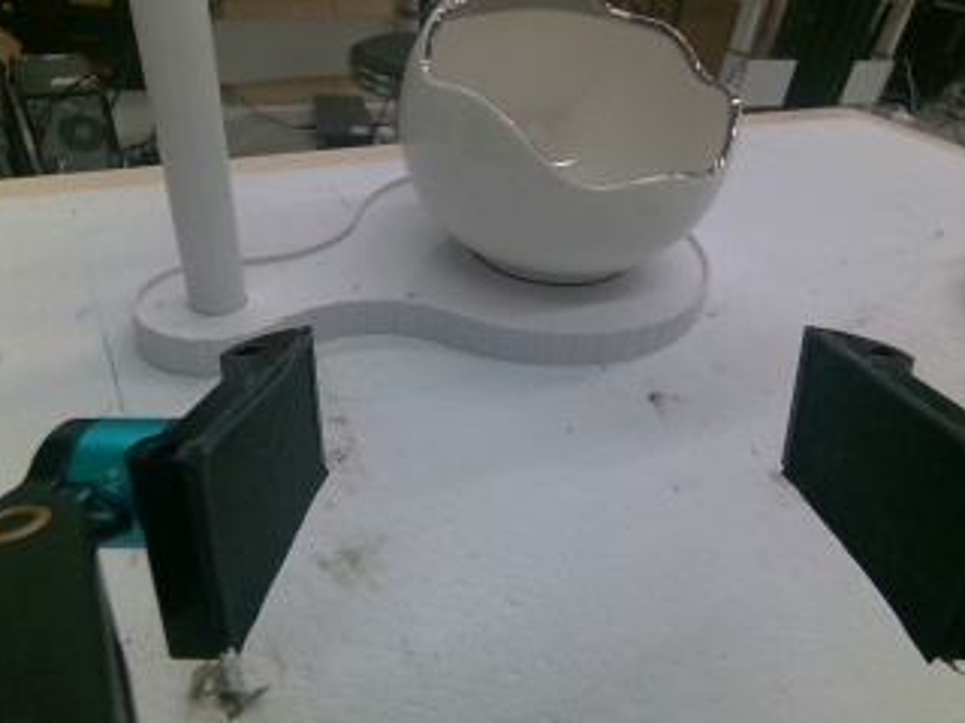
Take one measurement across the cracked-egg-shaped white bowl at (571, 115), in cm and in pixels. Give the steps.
Actual size ≈ 12.9 cm
Opposite edges: (402, 141), (731, 141)
Size in the image = 731 − 402 = 329 px
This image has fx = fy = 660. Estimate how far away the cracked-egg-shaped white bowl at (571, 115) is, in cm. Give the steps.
Distance = focal length × actual size ÷ size in the image = 660 × 12.9 ÷ 329 = 25.9 cm
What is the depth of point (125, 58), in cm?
223.7
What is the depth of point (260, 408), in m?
0.080
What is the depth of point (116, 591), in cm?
16.1
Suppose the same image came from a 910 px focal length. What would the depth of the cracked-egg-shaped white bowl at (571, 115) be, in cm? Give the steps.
Distance = focal length × actual size ÷ size in the image = 910 × 12.9 ÷ 329 = 35.7 cm
